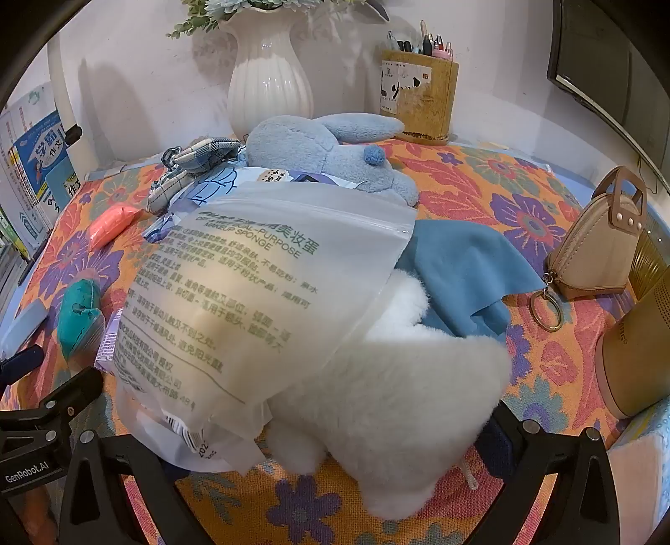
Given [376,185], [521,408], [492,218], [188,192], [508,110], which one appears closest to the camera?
[521,408]

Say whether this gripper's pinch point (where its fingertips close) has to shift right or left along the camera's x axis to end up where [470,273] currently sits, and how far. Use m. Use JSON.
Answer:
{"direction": "right", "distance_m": 0.064}

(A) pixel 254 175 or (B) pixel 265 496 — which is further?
(A) pixel 254 175

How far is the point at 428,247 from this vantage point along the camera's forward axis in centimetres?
11.0

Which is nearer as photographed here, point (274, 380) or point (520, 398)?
point (274, 380)

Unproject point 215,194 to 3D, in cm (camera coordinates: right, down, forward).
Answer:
(-6.3, -5.4, 11.7)

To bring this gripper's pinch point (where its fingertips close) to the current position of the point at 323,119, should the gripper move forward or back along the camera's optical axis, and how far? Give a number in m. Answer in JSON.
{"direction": "forward", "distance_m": 0.046}

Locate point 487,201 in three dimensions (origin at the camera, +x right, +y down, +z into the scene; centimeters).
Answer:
(13.5, -8.7, 19.3)

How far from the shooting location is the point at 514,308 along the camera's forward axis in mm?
129

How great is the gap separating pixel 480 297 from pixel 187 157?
17.0 cm

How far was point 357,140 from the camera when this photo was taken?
18.0cm

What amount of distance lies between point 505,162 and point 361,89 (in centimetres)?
21.8

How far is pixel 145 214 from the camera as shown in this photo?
0.630 ft

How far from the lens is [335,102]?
0.950 feet

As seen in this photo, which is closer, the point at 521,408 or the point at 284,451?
the point at 284,451

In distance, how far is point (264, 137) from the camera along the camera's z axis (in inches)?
5.97

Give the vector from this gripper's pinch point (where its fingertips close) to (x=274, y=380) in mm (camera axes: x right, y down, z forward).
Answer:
(-17, -15, -67)

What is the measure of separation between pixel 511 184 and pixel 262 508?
1.102ft

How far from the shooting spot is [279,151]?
0.493 feet

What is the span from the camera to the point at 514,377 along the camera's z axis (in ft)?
0.345

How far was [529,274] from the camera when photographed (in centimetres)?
11.2

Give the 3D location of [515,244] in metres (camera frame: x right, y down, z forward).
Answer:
(0.136, -0.040, 0.161)

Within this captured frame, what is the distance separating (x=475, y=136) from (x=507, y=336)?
1.202 feet

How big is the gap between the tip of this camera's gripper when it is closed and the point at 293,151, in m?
0.138

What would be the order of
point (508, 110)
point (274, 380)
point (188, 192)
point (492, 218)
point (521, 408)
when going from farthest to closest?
point (508, 110) > point (492, 218) > point (188, 192) > point (521, 408) > point (274, 380)

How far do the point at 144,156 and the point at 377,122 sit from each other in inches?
15.98

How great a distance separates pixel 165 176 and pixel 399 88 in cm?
25.6
